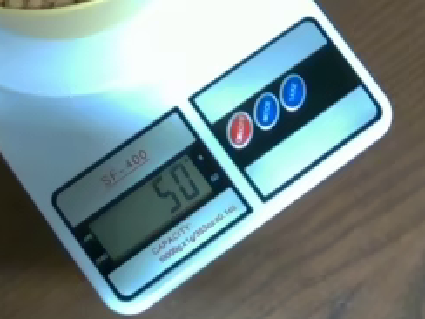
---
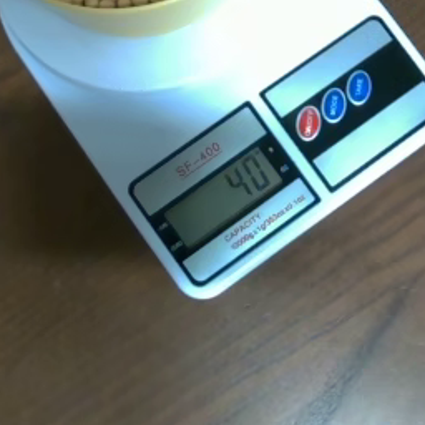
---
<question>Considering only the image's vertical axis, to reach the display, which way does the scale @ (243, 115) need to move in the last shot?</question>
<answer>down</answer>
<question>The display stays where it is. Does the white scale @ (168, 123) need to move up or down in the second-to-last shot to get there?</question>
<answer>down</answer>
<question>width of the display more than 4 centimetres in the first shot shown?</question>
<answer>No.</answer>
